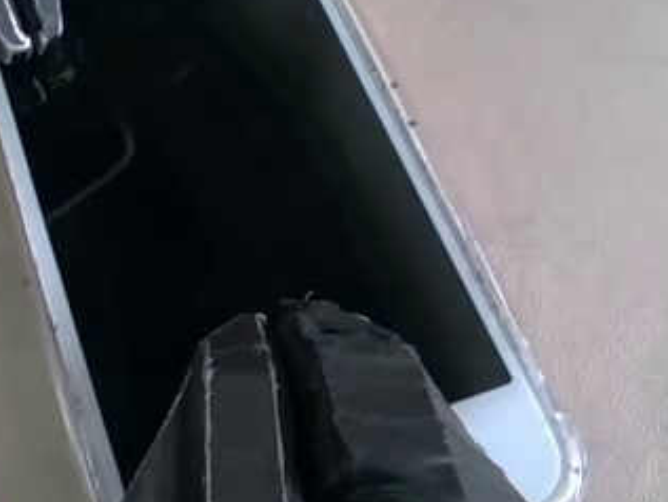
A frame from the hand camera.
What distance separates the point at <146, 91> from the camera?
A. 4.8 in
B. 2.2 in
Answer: A
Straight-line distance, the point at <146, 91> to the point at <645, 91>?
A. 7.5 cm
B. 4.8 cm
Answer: A
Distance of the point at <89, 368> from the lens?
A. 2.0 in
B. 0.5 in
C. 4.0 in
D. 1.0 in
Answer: C
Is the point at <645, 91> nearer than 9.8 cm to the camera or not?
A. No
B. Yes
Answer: A
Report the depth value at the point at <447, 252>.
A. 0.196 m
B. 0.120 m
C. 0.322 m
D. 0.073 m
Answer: B
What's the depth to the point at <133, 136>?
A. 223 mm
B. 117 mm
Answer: B
